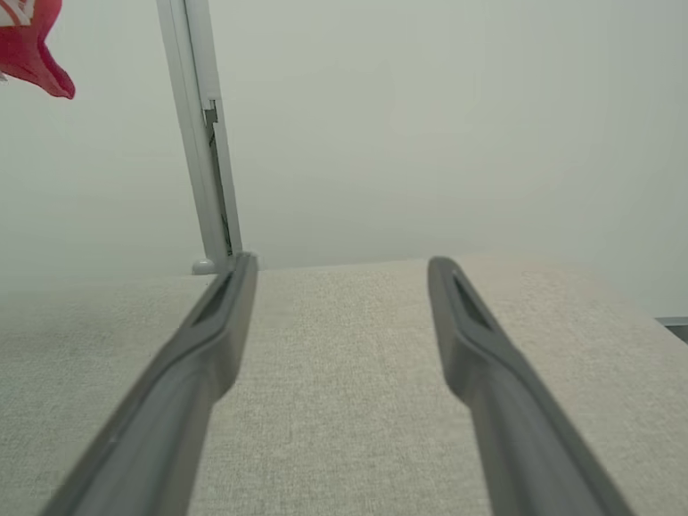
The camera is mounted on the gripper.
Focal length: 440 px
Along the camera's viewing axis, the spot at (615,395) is 280 mm out.
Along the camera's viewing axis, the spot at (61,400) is 287 mm out.
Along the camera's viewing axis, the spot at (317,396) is 291 mm out.
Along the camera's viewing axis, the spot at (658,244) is 791 mm out.
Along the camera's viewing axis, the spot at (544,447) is 64 mm out.
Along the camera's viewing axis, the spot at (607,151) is 701 mm out.
